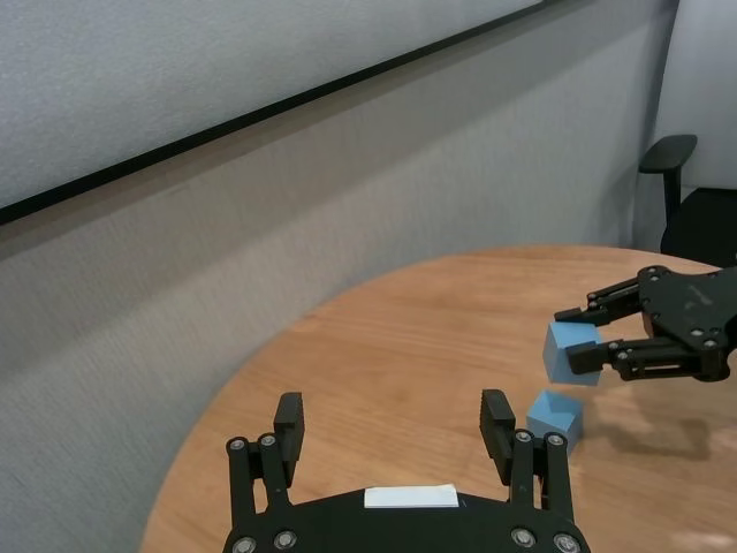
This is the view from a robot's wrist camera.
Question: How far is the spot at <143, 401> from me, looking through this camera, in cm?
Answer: about 45.8 centimetres

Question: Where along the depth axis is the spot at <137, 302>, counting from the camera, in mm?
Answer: about 433 millimetres

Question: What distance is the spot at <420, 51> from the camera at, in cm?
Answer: about 57.2 centimetres

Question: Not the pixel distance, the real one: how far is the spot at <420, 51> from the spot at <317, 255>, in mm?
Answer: about 291 millimetres

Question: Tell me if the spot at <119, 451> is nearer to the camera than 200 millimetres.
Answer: no

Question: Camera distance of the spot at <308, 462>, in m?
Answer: about 0.378 metres

